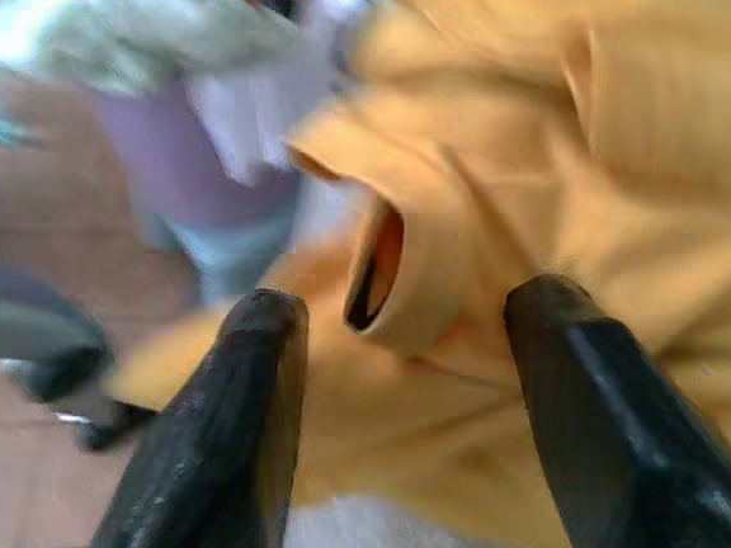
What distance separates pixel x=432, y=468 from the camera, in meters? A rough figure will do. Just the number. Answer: 0.11
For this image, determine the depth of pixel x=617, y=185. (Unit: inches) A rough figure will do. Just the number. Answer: 4
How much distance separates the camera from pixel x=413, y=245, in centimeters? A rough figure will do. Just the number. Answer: 9
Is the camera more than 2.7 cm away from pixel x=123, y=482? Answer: Yes.
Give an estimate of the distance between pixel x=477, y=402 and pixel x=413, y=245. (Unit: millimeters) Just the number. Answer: 35
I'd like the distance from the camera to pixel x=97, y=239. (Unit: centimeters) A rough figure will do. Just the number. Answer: 106
